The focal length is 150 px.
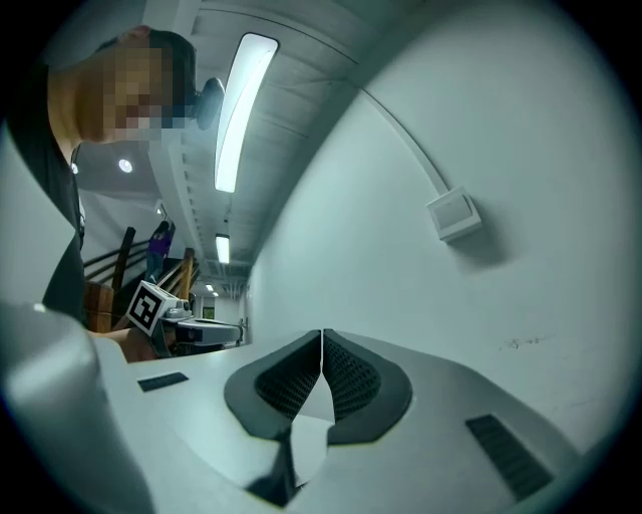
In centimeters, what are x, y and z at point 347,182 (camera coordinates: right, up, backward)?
(11.6, 31.4, -59.6)

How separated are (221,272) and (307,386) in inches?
182.46

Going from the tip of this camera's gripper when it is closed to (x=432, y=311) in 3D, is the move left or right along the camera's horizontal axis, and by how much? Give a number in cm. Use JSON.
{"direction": "right", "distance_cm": 25.4}

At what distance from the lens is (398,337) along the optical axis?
33.6cm

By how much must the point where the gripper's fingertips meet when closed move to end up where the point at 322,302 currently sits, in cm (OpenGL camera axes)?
(1.8, -15.5, -55.9)

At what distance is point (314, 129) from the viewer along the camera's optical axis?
1.016 m

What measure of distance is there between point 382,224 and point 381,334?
1.053 feet

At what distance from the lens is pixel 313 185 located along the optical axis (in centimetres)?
88.0

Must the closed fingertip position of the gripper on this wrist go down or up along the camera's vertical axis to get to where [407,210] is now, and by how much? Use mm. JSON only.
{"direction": "up", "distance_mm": 176}

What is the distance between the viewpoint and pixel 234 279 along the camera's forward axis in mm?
4082

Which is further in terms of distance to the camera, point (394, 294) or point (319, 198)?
point (319, 198)

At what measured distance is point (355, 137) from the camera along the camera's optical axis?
1.856 ft

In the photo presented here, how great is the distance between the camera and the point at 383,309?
39.2 cm

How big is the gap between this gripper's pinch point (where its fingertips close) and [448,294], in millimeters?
312

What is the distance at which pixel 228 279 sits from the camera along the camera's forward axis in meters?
4.176

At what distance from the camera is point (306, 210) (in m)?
0.924

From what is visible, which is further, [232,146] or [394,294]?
[232,146]

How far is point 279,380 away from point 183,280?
3071 millimetres

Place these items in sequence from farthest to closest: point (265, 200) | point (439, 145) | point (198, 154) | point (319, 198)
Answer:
point (265, 200) → point (198, 154) → point (319, 198) → point (439, 145)

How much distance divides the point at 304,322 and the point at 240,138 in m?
1.211

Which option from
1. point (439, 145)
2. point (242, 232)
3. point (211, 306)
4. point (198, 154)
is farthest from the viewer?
point (211, 306)

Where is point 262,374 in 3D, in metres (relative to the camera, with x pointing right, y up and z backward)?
(-0.026, -0.054, -0.056)

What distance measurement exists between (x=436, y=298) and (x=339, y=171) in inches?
25.39

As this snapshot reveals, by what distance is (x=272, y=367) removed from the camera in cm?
6.2

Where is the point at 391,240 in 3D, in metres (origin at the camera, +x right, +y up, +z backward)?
(0.199, 0.045, -0.396)

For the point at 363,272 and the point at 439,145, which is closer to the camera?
the point at 439,145

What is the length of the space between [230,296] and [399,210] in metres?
5.324
